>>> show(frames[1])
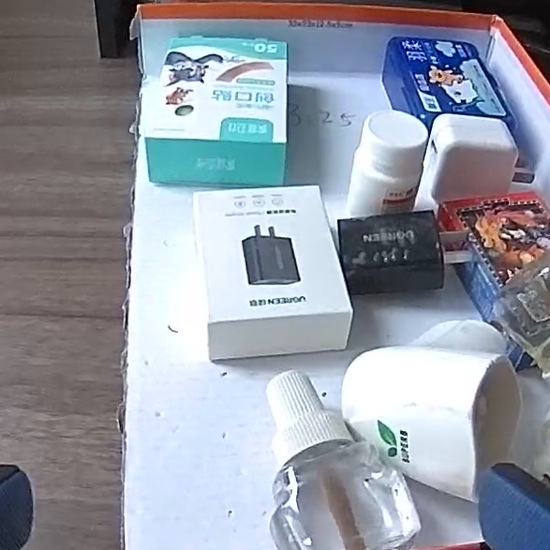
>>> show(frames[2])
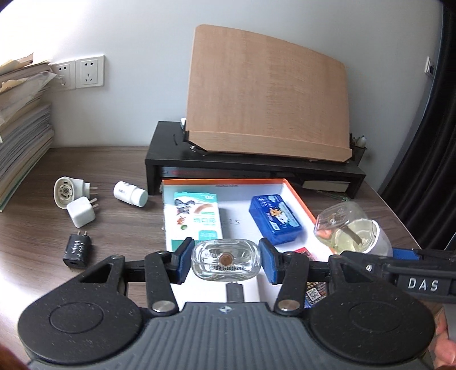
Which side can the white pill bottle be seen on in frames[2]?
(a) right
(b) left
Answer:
(b) left
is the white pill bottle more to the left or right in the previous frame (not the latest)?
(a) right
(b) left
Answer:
(a) right
